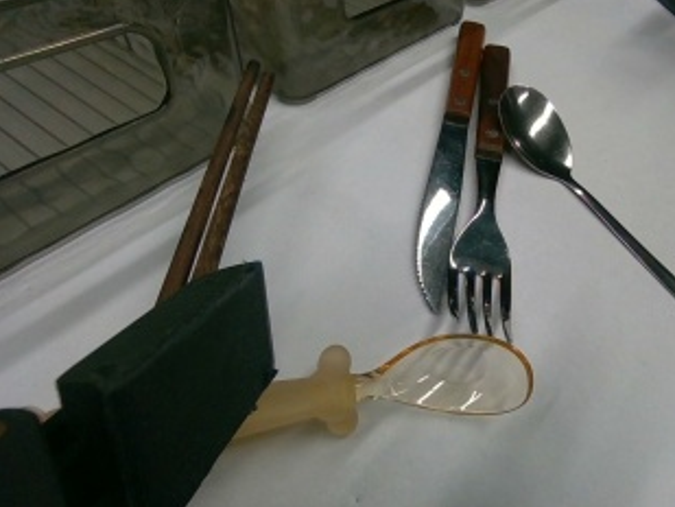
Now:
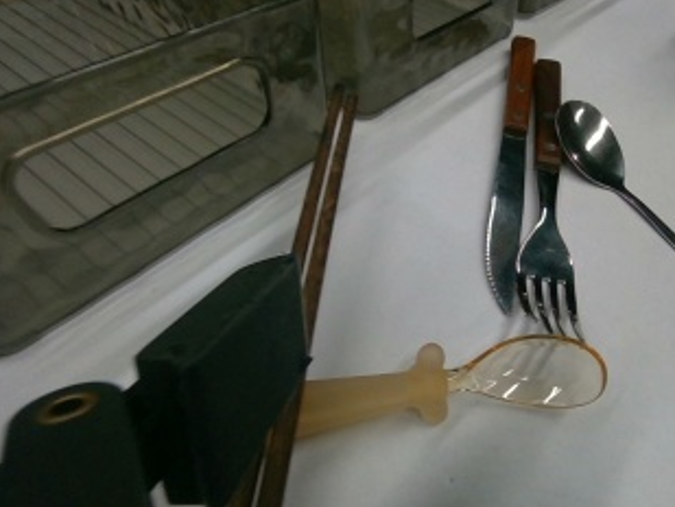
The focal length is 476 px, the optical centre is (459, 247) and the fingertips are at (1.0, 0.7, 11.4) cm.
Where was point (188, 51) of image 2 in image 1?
[50, 11]
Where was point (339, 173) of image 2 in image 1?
[245, 157]
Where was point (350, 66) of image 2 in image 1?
[275, 44]
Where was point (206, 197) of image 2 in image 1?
[100, 183]
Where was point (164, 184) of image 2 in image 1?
[45, 163]
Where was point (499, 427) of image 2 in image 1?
[416, 437]
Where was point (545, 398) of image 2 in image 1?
[462, 404]
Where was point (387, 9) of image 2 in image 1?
out of view
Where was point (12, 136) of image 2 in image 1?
out of view
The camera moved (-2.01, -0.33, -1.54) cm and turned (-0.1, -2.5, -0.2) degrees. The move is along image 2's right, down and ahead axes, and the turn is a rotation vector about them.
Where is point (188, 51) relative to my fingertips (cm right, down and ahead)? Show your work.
Same point in image 1: (50, 11)
Lens distortion: small
Corrected for the turn = (50, 11) rotated by (0.1, 2.5, 0.2) degrees = (85, 17)
Parallax in x = 85 - 188 = -103 px
Pixels from centre = 85 - 459 = -374 px
Depth = (focal length * move right - pixels from centre * move ahead) / parallax = (476 * (-2.01) - (-374) * (-1.54)) / (-103) = (-956.76 - 575.96) / (-103) = -1532.72 / (-103) = 14.9 cm
Right of the camera = (x - centre x) * depth / focal length = (188 - 459) * 14.9 / 476 = -8.5 cm
Down from the camera = (y - centre y) * depth / focal length = (51 - 247) * 14.9 / 476 = -6.1 cm
From the fingertips = (right, down, depth) - fingertips = (-8.5, -6.1, 14.9) - (1.0, 0.7, 11.4) = (-9.5, -6.8, 3.5) cm
Between the fingers? no
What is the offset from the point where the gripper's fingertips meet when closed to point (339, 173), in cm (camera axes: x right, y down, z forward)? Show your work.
Same point in image 1: (245, 157)
Lens distortion: small
Corrected for the turn = (245, 157) rotated by (0.1, 2.5, 0.2) degrees = (270, 157)
Parallax in x = 270 - 339 = -69 px
Pixels from centre = 270 - 459 = -189 px
Depth = (focal length * move right - pixels from centre * move ahead) / parallax = (476 * (-2.01) - (-189) * (-1.54)) / (-69) = (-956.76 - 291.06) / (-69) = -1247.82 / (-69) = 18.1 cm
Right of the camera = (x - centre x) * depth / focal length = (339 - 459) * 18.1 / 476 = -4.6 cm
Down from the camera = (y - centre y) * depth / focal length = (173 - 247) * 18.1 / 476 = -2.8 cm
From the fingertips = (right, down, depth) - fingertips = (-4.6, -2.8, 18.1) - (1.0, 0.7, 11.4) = (-5.6, -3.5, 6.7) cm
Between the fingers? no
